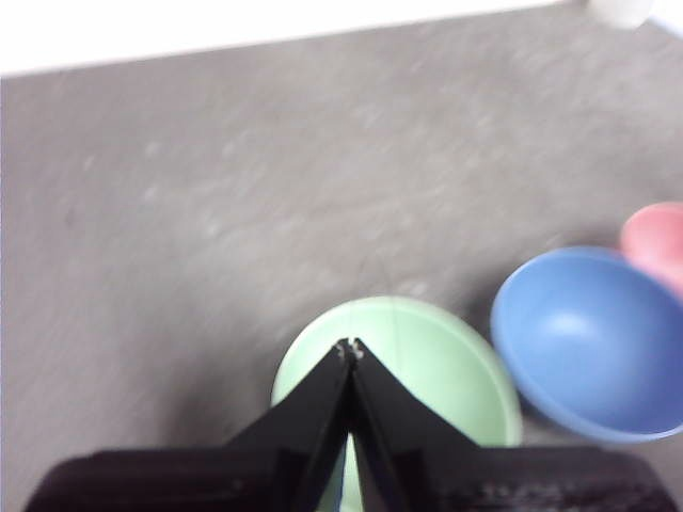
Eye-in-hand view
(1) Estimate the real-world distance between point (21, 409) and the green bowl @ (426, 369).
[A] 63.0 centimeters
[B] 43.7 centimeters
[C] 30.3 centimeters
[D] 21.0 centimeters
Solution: [C] 30.3 centimeters
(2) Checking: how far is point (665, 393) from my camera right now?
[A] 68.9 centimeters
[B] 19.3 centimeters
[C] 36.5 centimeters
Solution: [C] 36.5 centimeters
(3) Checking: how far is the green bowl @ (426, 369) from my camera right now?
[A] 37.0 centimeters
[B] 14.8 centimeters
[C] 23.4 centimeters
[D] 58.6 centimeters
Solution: [A] 37.0 centimeters
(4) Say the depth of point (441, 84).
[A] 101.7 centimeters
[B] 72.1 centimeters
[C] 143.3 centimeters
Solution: [B] 72.1 centimeters
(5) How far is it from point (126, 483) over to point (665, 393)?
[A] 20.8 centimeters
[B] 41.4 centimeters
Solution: [B] 41.4 centimeters
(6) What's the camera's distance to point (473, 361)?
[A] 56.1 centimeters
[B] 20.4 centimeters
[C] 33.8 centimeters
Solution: [C] 33.8 centimeters
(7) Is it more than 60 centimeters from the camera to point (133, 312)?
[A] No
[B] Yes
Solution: [A] No
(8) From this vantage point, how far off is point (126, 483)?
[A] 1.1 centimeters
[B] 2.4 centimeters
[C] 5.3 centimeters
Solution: [C] 5.3 centimeters
